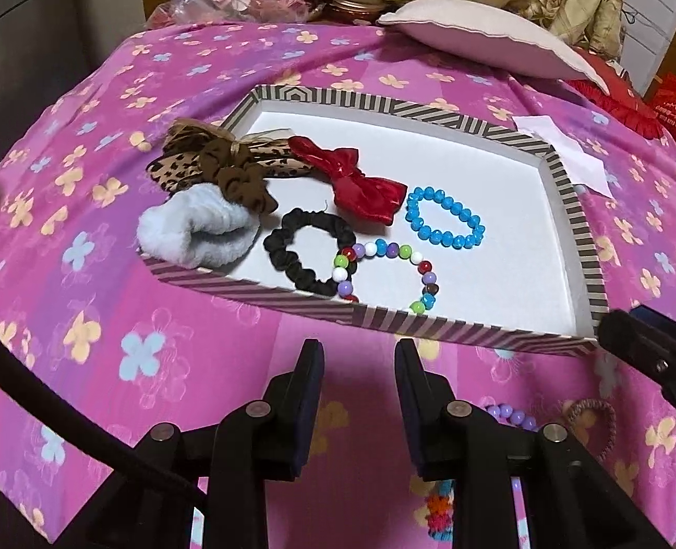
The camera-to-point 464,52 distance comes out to 42 centimetres.
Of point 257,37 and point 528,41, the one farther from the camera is point 257,37.
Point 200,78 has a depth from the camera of 39 centimetres.
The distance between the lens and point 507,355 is 19 centimetres.
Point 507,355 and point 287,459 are 18 centimetres apart.
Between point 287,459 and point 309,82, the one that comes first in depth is point 287,459.
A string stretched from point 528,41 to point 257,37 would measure 49 centimetres.
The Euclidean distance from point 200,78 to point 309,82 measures 18 centimetres.
